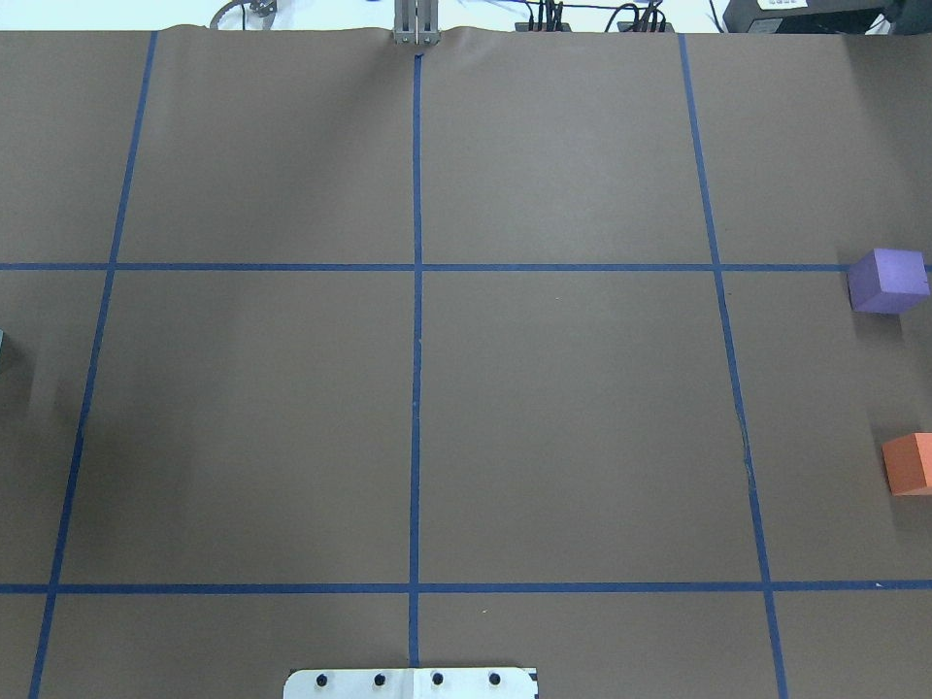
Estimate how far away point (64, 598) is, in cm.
74.8
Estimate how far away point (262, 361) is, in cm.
85.3
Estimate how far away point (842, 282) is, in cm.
89.9
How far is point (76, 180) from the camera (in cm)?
93.9
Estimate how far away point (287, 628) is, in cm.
74.1
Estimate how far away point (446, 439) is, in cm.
82.0
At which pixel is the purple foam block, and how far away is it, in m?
(893, 282), 0.832 m
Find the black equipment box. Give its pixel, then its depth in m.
(862, 17), 1.154 m
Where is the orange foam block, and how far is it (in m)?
(917, 465), 0.767 m
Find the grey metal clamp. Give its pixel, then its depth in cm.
(265, 10), 118.5 cm
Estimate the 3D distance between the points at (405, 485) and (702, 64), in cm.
77.3
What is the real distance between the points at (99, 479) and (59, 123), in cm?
53.0
